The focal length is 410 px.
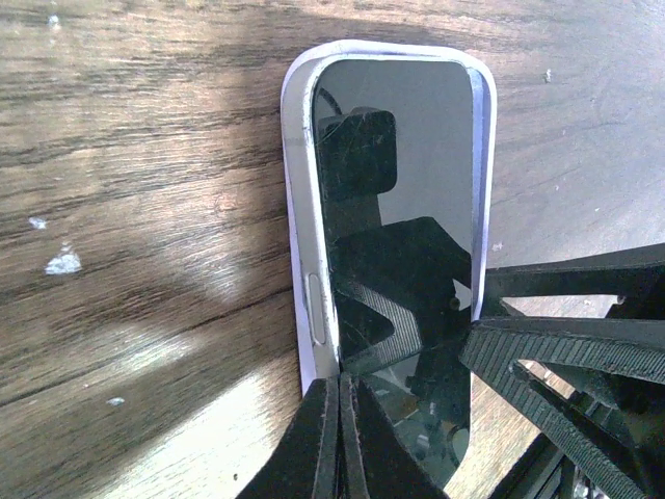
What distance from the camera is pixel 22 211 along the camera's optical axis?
0.066 meters

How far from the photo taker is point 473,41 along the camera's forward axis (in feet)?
0.447

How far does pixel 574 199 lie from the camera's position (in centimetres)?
22.6

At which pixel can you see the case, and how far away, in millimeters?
(296, 156), 88 millimeters

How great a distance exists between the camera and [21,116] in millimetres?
63

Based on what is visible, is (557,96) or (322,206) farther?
(557,96)

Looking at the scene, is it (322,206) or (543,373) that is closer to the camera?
(322,206)

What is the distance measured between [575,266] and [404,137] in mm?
85

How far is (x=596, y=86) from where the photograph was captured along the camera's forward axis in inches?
8.50

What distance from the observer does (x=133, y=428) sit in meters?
0.085

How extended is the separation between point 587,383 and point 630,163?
202mm

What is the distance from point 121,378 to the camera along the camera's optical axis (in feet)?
0.268

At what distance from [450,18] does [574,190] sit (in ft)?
0.466

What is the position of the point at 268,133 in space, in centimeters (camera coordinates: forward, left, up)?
(9.2, 1.5, 2.7)

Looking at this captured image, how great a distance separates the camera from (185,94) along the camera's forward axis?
0.079 meters

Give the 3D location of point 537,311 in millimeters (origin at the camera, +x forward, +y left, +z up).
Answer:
(226, -112, -32)

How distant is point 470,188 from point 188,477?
0.356 ft

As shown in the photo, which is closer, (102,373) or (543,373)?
(102,373)

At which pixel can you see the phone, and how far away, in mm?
(400, 208), 106 mm
